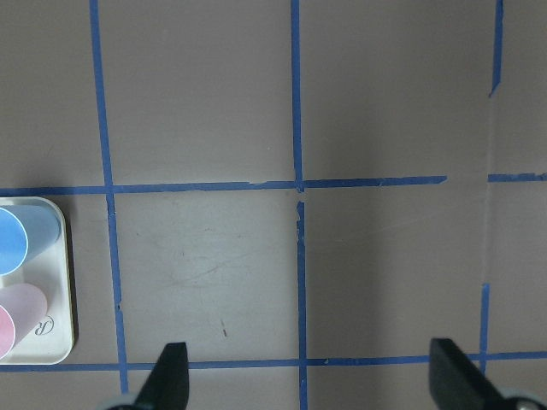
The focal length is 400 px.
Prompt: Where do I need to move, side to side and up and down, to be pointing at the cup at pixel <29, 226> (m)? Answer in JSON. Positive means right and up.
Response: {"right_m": -0.283, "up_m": 0.005}

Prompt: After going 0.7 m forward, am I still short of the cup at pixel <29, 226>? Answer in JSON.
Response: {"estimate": false}

